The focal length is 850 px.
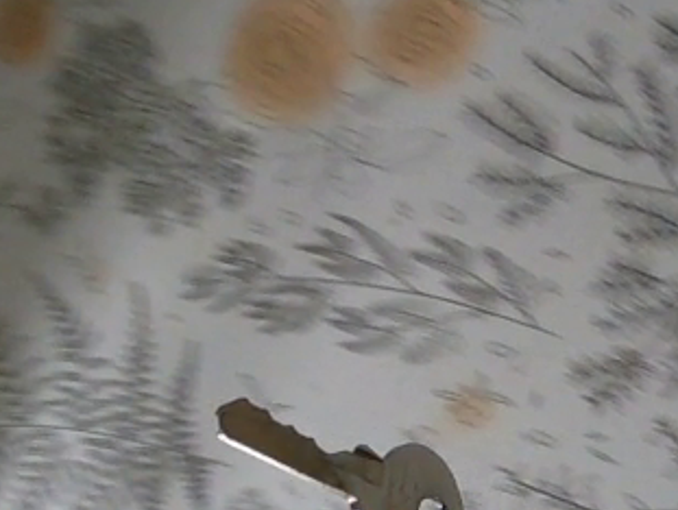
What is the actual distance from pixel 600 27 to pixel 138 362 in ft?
0.54

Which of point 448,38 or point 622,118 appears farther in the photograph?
point 448,38

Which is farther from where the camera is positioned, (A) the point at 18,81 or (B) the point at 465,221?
(A) the point at 18,81

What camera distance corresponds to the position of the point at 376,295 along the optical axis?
22.7cm

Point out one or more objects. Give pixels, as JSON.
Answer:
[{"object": "key", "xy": [343, 474]}]

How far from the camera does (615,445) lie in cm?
19.6

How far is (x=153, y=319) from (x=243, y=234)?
41 mm

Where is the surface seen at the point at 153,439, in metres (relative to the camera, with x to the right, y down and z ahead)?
(-0.055, 0.055, 0.260)

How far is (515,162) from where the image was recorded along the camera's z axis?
210 millimetres

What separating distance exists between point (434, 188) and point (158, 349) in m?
0.10

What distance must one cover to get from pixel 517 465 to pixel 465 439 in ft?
0.05

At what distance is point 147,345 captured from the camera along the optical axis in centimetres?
26.3

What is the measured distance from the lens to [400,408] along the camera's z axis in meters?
0.22

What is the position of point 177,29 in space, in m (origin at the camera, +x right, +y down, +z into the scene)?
(-0.048, -0.068, 0.262)

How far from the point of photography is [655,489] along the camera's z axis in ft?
0.63

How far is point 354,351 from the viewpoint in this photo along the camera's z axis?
0.753 feet

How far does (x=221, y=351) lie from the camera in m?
0.25

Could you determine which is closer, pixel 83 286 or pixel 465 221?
pixel 465 221
